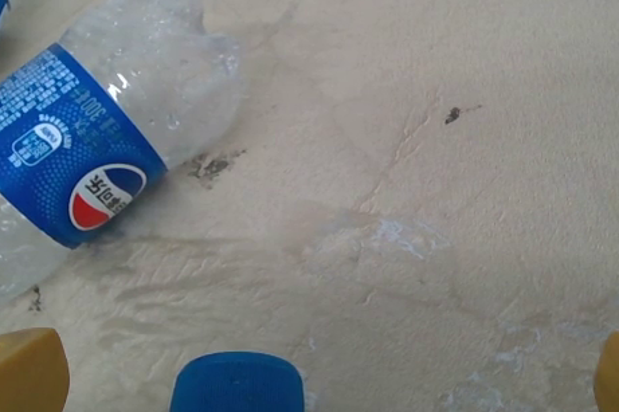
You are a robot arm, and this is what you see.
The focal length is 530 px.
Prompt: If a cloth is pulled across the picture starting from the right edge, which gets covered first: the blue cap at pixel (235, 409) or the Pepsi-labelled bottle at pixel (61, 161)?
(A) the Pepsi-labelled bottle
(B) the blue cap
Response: (B) the blue cap

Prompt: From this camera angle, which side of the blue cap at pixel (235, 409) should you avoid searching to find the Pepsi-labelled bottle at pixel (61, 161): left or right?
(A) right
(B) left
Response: (A) right

